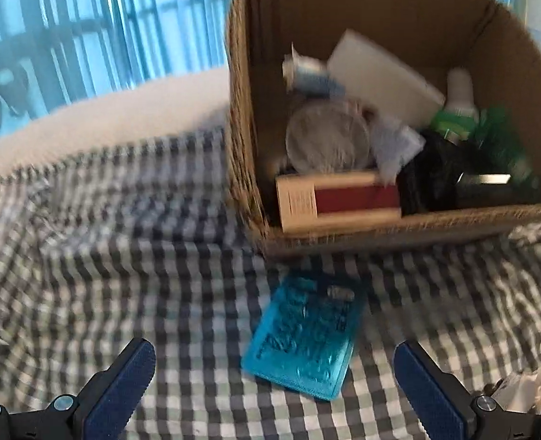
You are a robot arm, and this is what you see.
What's the camera's distance to point (204, 385), in inches? Just the number.

6.8

What's the camera's distance to point (172, 49), in inches? Just the number.

69.5

What's the camera's distance to point (275, 348), in inches? Just the number.

7.2

What's the camera's distance to point (236, 372), in inches? Just the number.

7.0

What's the camera's distance to point (462, 268), in inches? Just the number.

8.7

What's the camera's distance to point (343, 191), in inches? Just the number.

6.4

